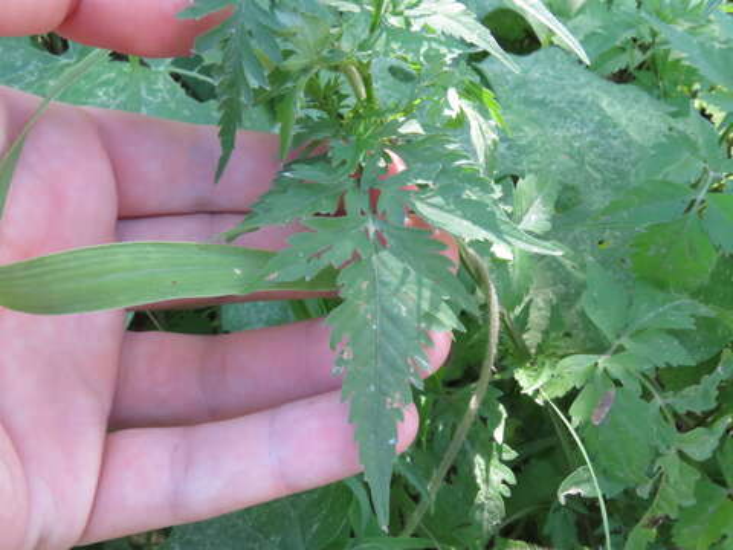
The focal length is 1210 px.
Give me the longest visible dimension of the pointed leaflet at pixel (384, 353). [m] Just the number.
0.050
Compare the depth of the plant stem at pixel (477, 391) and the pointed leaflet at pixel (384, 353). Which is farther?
plant stem
